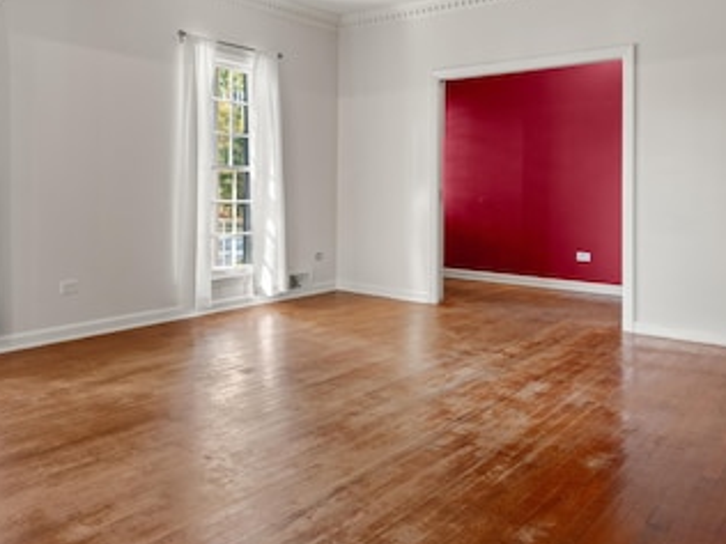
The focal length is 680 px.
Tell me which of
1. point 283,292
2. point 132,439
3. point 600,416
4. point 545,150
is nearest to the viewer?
point 132,439

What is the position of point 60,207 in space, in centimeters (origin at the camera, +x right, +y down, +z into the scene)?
(-231, -49, 488)

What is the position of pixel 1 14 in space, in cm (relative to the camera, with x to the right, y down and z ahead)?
(-258, -183, 435)

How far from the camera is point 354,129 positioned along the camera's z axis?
295 inches

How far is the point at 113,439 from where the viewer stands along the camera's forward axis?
3.21 m

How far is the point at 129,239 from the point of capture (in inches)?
213

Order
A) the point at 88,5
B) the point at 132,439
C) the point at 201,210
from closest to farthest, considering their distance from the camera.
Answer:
the point at 132,439, the point at 88,5, the point at 201,210

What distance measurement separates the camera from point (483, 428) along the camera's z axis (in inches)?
142

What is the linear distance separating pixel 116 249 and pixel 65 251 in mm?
453

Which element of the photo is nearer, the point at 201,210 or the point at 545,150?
the point at 201,210

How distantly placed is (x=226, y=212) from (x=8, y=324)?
93.4 inches

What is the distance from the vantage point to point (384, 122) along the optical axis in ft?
23.8

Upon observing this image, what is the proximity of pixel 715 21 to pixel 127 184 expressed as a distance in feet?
15.7

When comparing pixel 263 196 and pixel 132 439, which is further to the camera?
pixel 263 196

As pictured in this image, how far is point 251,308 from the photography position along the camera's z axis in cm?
656

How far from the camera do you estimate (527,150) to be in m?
8.45

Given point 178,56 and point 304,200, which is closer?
point 178,56

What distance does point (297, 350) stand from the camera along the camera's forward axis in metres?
5.04

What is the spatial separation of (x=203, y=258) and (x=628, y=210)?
3634 mm

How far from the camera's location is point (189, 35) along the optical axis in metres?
5.69

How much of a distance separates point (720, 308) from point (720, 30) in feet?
6.94

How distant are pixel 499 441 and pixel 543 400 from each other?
760mm

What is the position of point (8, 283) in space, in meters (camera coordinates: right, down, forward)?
(-2.56, 0.08, 4.62)
